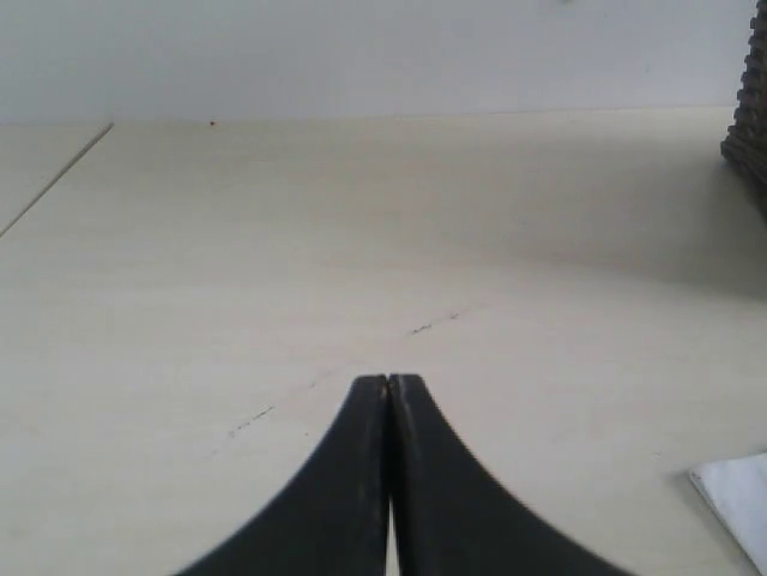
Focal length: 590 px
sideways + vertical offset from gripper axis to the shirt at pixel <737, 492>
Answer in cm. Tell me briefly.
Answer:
Move 15.5 cm to the right and 11.5 cm down.
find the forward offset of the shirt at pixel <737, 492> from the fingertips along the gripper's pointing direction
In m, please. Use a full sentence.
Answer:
The along-axis distance from the fingertips to the shirt at pixel <737, 492> works out to 0.109 m.
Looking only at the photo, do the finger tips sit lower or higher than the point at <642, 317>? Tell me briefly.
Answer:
The finger tips are lower in the photo.
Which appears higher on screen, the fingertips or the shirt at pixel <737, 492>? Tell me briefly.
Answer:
The fingertips are higher in the frame.
